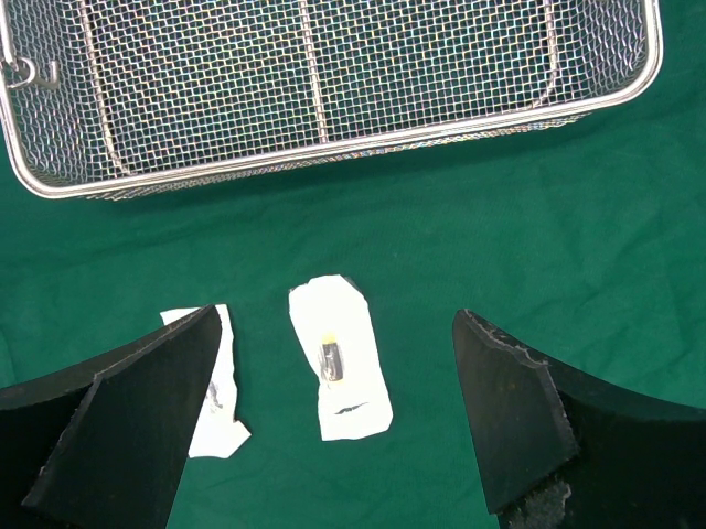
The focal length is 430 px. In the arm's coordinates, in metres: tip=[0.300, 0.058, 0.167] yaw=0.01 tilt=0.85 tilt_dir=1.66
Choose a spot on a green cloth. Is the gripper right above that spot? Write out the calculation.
Green cloth: at (565, 231)
Going straight down, the gripper lands at: (364, 285)
Error right in the picture ~ 0.135 m
Error up in the picture ~ 0.038 m
Picture right, in the arm's axes = (cos(yaw), sin(yaw)) = (cos(0.01), sin(0.01)) = (1.000, 0.010)
Picture up, in the arm's axes = (-sin(yaw), cos(yaw)) = (-0.010, 1.000)
Move = error right * picture right + error up * picture up = 0.135 * (1.000, 0.010) + 0.038 * (-0.010, 1.000) = (0.135, 0.039) m
Goal = tip + move = (0.300, 0.058) + (0.135, 0.039) = (0.435, 0.097) m
Length of the move = sqrt(0.135**2 + 0.039**2) = 0.141 m
Lined up (within 0.02 m)? 0.141 >= 0.02, so no
